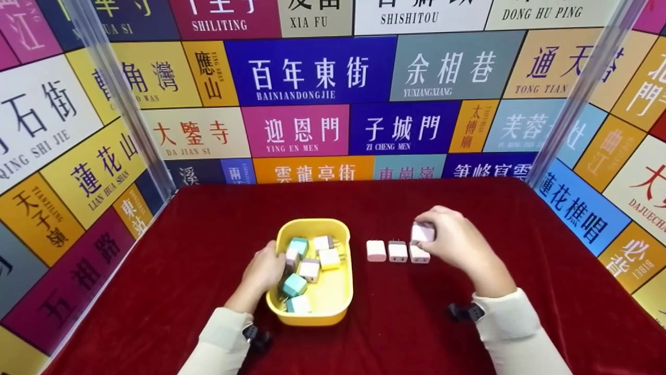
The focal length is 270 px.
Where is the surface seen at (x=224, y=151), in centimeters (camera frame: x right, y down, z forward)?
(-31.2, -12.3, 84.2)

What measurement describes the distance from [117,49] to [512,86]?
3.262 ft

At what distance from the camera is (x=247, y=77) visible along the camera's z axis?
0.701 metres

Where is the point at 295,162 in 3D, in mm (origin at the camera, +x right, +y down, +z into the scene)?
(-97, -92, 866)

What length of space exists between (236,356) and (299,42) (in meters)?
0.651

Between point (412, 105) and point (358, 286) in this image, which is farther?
point (412, 105)

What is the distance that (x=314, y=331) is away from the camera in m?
0.514

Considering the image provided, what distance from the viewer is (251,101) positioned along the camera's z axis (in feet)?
2.440

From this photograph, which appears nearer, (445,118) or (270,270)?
(270,270)

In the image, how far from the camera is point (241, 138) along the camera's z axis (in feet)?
2.681

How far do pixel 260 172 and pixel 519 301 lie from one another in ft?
2.405

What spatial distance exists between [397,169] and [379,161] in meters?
0.065

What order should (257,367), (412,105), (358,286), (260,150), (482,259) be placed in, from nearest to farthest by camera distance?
(482,259) → (257,367) → (358,286) → (412,105) → (260,150)

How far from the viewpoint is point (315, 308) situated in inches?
21.09

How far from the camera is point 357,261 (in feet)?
2.069

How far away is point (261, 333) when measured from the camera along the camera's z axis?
498 mm

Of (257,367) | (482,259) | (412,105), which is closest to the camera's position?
(482,259)

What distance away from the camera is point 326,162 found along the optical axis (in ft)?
2.845

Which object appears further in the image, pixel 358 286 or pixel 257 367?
pixel 358 286

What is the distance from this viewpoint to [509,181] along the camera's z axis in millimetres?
842

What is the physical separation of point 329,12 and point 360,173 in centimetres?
45.0

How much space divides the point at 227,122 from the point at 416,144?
56.1 centimetres

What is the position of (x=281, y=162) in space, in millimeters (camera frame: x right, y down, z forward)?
(-144, -94, 867)
